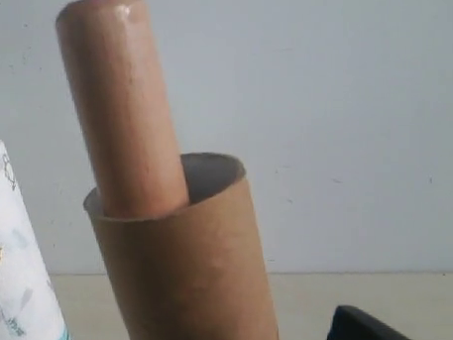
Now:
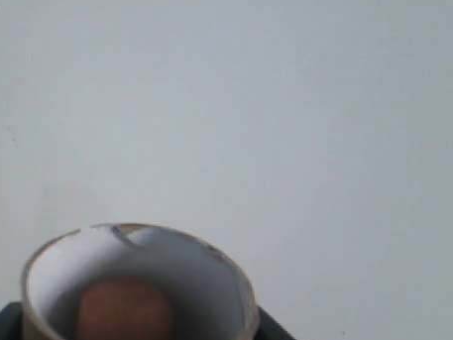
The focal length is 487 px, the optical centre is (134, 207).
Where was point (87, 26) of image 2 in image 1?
out of view
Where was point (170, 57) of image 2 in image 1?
out of view
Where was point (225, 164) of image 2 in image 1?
[277, 14]
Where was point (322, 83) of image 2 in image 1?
out of view
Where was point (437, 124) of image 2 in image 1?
out of view
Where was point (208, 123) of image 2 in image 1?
out of view
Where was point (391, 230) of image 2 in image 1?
out of view
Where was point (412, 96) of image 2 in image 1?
out of view
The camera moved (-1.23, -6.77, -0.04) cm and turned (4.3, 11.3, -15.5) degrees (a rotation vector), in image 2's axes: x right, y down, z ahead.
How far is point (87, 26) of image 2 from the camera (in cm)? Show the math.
Match in image 1: out of view, so can't triangulate
Depth ~ 46.0 cm
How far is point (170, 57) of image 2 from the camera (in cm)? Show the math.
Match in image 1: out of view, so can't triangulate
Depth ~ 44.8 cm
